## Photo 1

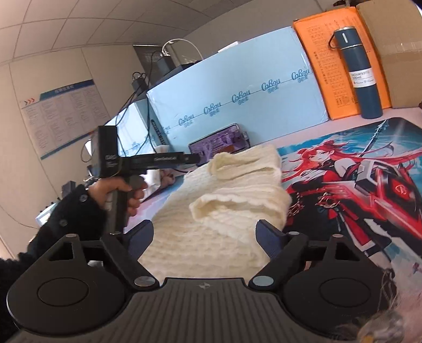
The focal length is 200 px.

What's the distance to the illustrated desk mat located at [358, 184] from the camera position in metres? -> Approximately 0.20 meters
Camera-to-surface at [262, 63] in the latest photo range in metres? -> Approximately 0.45 meters
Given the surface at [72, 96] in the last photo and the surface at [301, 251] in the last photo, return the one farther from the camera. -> The surface at [72, 96] in the last photo
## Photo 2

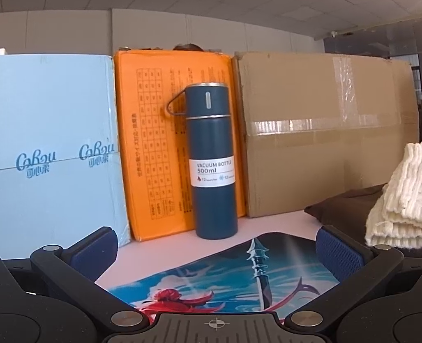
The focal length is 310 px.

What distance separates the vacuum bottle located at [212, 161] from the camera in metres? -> Approximately 0.42 meters
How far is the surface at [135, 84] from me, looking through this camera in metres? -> Approximately 0.42 meters
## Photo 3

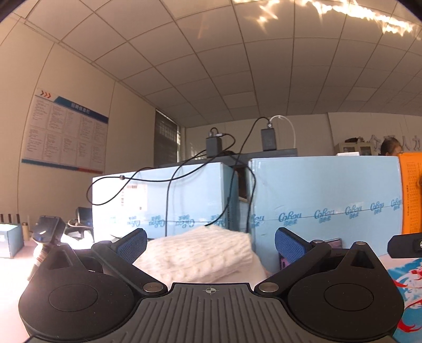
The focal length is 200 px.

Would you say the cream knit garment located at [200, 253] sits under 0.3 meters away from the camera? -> Yes
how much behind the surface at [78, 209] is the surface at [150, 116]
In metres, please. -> Approximately 2.65 meters
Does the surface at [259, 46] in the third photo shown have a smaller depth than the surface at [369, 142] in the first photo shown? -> No
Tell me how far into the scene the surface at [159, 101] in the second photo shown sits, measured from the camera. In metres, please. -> Approximately 0.44 meters
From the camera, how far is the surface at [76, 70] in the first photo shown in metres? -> Approximately 2.06 meters
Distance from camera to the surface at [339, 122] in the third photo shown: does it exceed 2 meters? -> Yes
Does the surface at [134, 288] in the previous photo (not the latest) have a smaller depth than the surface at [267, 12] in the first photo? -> Yes
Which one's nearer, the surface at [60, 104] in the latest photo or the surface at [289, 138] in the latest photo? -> The surface at [60, 104] in the latest photo
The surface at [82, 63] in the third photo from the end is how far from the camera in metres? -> Approximately 2.14 meters
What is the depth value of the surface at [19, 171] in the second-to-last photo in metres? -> Approximately 0.32 meters
